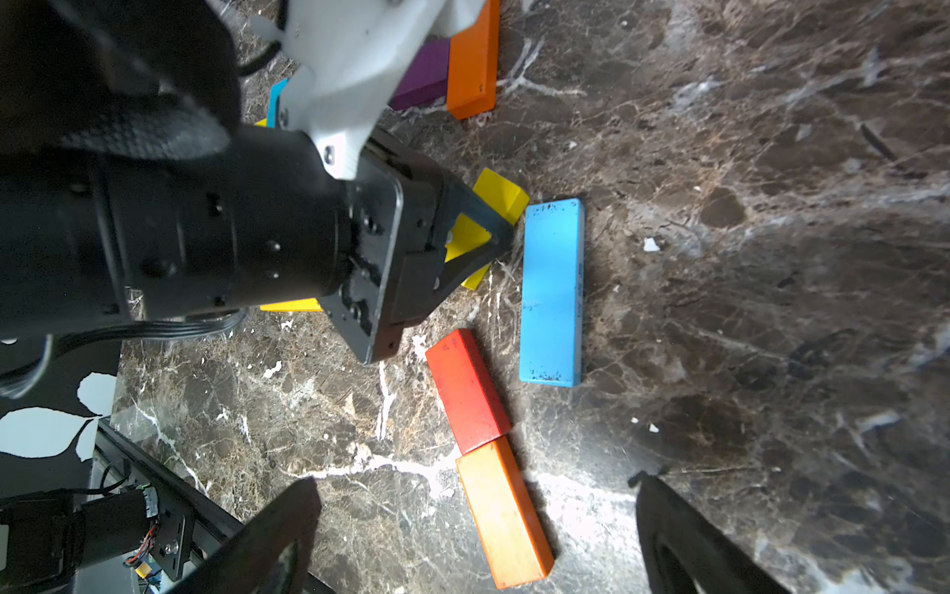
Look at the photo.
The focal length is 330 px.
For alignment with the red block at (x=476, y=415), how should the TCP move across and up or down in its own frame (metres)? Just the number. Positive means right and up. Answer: [0.002, -0.044]
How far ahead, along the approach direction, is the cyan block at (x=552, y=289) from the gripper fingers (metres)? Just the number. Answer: 0.090
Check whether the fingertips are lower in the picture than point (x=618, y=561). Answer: no
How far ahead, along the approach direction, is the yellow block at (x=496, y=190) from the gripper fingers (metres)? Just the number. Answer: 0.134
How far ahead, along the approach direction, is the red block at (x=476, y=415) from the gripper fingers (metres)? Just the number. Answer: 0.075
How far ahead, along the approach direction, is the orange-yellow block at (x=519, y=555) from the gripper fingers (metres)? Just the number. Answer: 0.032
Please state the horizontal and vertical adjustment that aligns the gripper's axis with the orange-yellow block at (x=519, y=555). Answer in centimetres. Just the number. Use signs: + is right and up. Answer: [2.3, -8.6]
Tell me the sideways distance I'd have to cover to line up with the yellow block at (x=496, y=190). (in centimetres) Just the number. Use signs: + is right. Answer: 1.3
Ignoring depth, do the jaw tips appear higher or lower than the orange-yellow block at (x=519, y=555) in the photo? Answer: higher
